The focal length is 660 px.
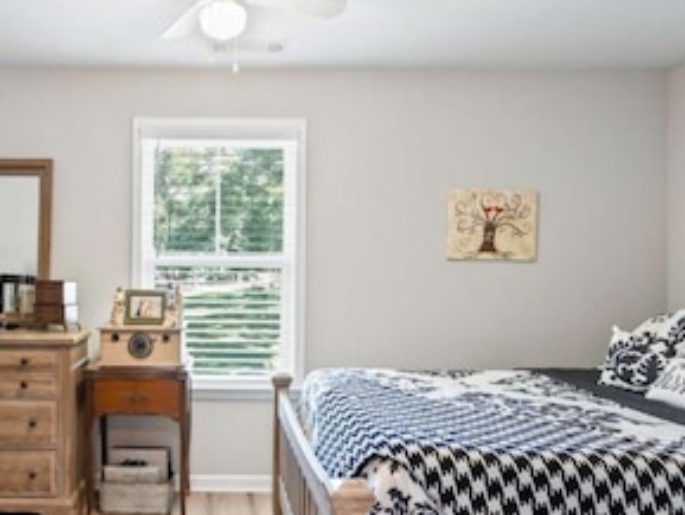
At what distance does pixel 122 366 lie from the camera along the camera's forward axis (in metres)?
3.18

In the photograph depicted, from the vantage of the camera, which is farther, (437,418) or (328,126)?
(328,126)

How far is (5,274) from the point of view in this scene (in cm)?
340

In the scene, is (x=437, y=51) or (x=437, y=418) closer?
(x=437, y=418)

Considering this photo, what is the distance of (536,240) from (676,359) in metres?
1.29

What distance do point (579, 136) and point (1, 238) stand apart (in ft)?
10.7

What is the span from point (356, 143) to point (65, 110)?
1.65 meters

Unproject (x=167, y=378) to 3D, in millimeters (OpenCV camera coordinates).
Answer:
(-885, 605, 3180)

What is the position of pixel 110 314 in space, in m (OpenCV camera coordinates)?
(-1.31, 0.32, 3.53)

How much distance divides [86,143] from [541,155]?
2533 millimetres

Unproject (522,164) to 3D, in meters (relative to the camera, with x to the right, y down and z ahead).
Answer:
(0.94, -0.51, 3.96)

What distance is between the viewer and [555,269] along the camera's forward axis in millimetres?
3988

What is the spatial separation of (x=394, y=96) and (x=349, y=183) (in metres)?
0.55

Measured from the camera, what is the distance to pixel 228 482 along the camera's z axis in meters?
3.65

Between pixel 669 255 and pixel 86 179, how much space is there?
3251 millimetres

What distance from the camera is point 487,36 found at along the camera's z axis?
3374 mm

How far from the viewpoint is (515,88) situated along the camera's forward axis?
3955 millimetres

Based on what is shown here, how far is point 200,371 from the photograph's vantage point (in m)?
3.71

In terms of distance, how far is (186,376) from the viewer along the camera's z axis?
324 cm

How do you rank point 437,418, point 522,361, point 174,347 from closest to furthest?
1. point 437,418
2. point 174,347
3. point 522,361

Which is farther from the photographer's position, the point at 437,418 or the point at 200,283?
the point at 200,283

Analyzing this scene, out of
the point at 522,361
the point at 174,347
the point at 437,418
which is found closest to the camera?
the point at 437,418

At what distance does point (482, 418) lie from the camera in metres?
2.27
